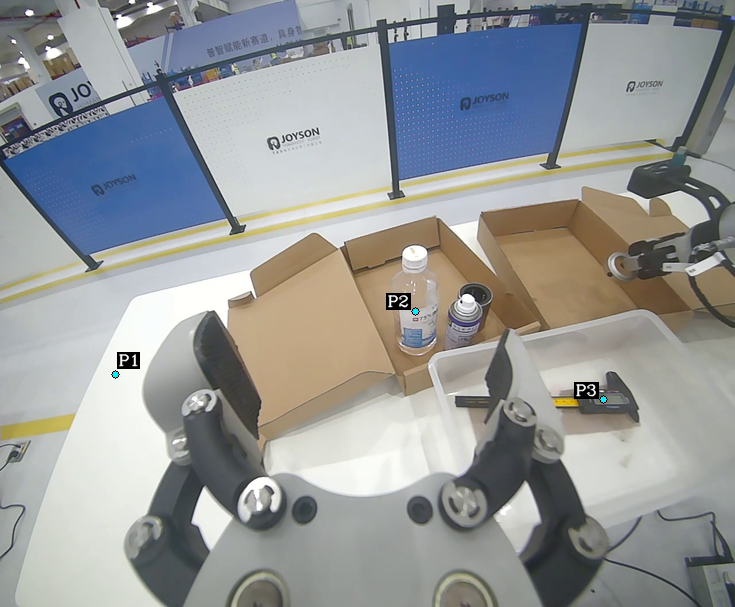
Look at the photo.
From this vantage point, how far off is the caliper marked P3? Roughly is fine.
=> 34 centimeters
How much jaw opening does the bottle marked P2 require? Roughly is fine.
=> 6 centimeters
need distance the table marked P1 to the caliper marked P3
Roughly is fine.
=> 82 centimeters
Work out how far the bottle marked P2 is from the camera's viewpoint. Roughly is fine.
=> 37 centimeters
